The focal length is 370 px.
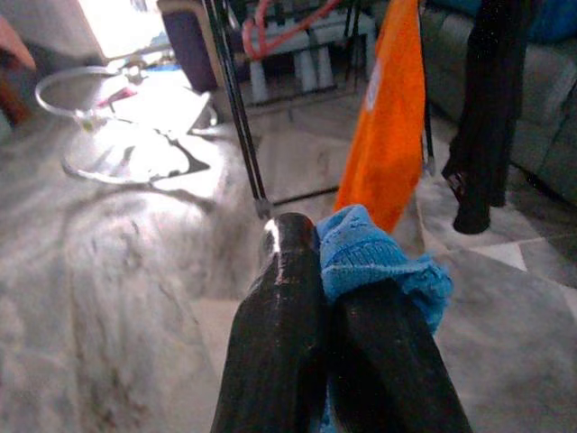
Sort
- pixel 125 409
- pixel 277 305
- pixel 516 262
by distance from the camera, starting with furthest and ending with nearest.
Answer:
pixel 516 262, pixel 125 409, pixel 277 305

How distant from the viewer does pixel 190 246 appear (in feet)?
3.50

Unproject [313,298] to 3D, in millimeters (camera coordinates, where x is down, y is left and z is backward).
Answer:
(14, -4, -61)

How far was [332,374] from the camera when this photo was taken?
0.206 ft

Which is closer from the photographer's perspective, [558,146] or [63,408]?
[63,408]

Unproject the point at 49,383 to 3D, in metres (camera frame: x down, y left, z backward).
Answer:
(0.373, 0.537, -0.809)

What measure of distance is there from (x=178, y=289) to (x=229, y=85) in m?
0.56

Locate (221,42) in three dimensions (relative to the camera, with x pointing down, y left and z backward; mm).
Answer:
(-445, 179, -936)

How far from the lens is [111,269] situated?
1028mm

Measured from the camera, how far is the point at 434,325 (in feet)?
0.23

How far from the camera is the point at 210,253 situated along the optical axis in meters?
1.04

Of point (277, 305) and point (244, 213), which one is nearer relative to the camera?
point (277, 305)

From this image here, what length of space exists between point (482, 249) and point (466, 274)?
0.335ft

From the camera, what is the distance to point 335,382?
62 mm

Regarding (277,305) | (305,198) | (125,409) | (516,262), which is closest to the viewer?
(277,305)

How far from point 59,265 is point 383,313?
1.22m

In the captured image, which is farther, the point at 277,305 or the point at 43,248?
the point at 43,248

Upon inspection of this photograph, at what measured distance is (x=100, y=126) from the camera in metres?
1.20

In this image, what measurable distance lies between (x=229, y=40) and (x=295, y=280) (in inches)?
39.99

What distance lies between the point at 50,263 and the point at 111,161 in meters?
0.51

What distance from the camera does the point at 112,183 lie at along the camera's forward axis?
1.33 metres

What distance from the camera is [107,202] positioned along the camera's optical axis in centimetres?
125.3

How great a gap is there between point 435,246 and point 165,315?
28.57 inches
